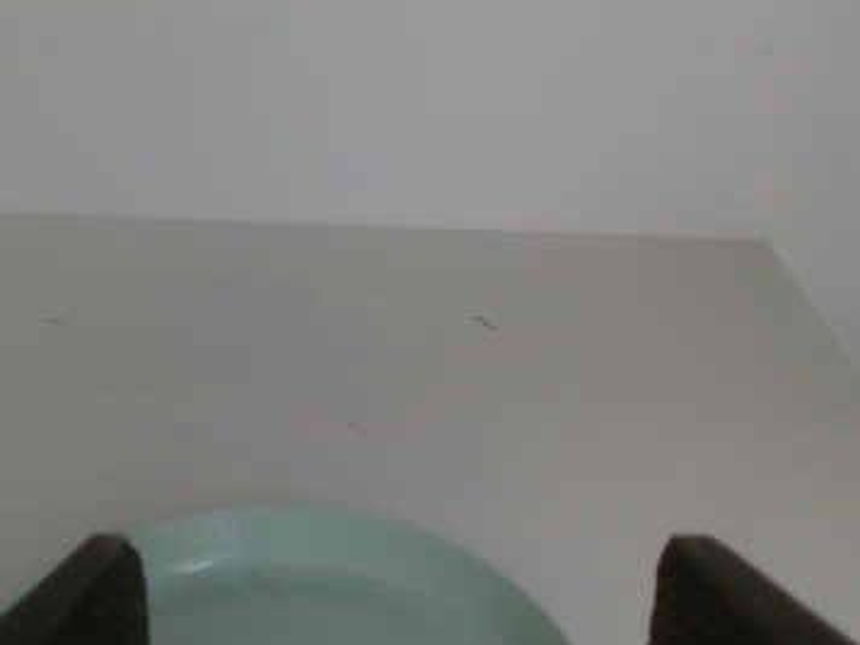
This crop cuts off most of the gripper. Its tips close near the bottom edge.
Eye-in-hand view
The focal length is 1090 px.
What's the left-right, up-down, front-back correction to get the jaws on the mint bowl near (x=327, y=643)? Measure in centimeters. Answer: left: 1.2 cm; down: 13.9 cm; forward: 18.4 cm
